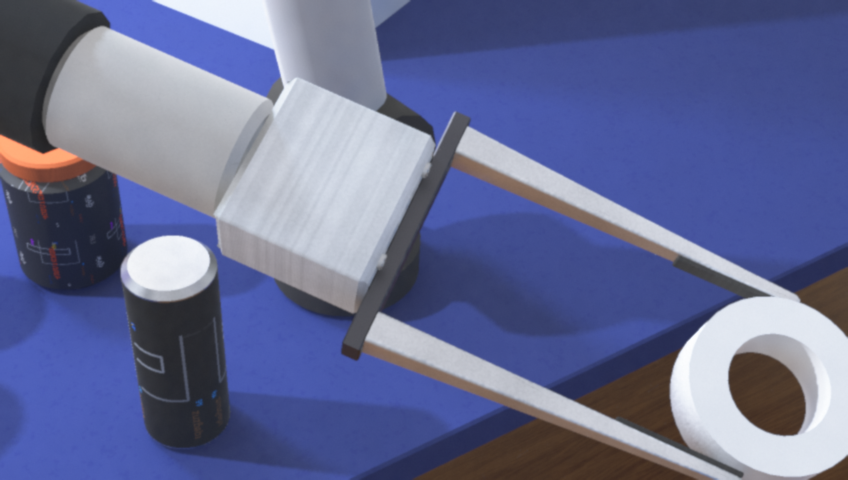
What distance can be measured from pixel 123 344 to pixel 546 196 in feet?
1.631

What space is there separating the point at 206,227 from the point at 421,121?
8.47 inches

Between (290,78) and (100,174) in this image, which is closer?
(290,78)

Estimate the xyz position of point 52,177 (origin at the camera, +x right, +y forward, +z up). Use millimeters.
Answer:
(-237, 794, 40)

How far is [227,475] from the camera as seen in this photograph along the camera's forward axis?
75.0 centimetres

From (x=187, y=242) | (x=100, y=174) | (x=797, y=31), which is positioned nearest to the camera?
(x=187, y=242)

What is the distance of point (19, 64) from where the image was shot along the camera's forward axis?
0.375 m

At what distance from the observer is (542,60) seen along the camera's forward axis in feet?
3.626

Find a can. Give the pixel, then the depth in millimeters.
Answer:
[177, 340], 696 millimeters

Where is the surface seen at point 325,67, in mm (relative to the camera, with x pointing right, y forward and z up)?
(-58, 728, 101)

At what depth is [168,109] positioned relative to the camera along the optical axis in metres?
0.376

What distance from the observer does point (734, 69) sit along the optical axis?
1109 millimetres

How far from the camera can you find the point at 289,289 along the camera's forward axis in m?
0.854

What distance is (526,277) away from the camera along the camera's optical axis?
893mm

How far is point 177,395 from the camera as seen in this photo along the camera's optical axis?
2.382 feet

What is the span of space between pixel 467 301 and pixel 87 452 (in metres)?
0.275

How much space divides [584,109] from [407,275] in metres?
0.279

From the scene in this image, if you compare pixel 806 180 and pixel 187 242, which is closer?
pixel 187 242
